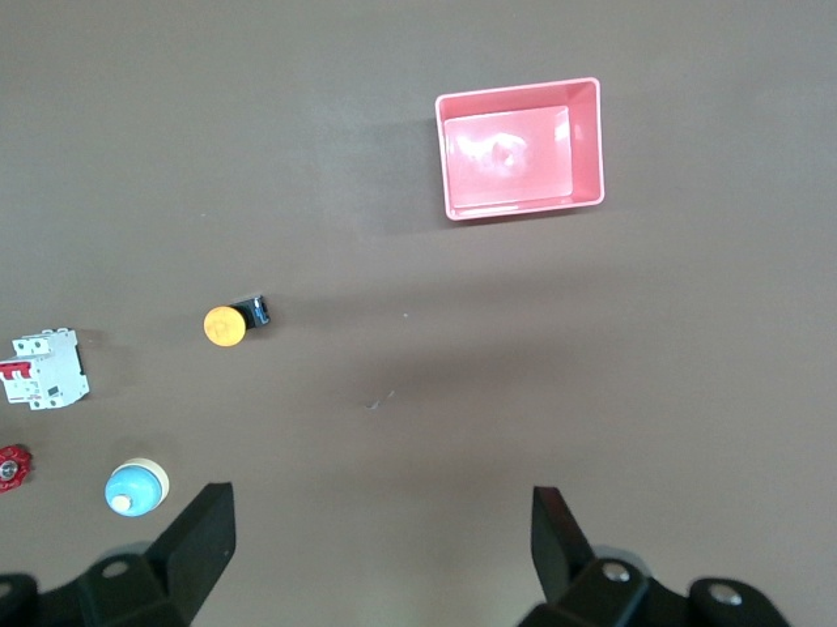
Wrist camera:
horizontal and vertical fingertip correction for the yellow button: Left 0.17 m, up 0.01 m
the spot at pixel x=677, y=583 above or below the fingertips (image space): Below
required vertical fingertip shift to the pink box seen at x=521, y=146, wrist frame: Up 0.19 m
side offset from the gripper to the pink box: Right 0.12 m
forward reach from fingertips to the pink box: 0.37 m
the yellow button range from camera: 0.48 m
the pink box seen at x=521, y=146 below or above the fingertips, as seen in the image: Above
